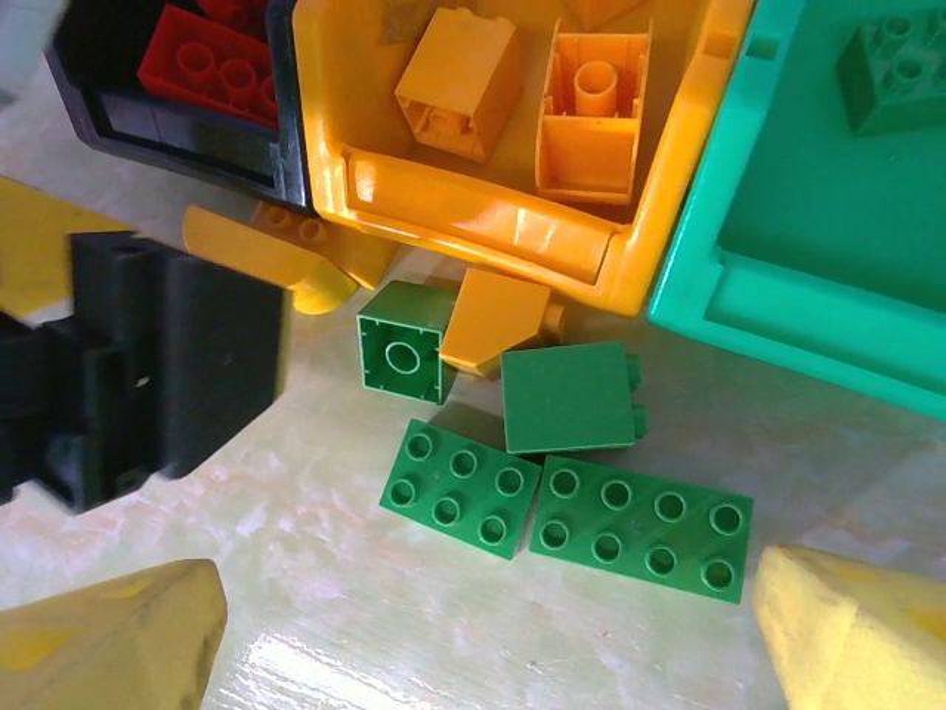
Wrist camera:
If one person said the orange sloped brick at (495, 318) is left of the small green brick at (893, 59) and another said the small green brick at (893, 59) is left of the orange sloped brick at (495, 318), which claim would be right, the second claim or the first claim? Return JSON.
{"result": "the first claim"}
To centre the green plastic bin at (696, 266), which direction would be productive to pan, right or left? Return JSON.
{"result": "right"}
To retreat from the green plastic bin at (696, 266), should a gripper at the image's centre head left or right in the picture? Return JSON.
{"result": "left"}
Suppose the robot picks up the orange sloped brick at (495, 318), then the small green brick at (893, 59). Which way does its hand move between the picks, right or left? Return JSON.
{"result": "right"}
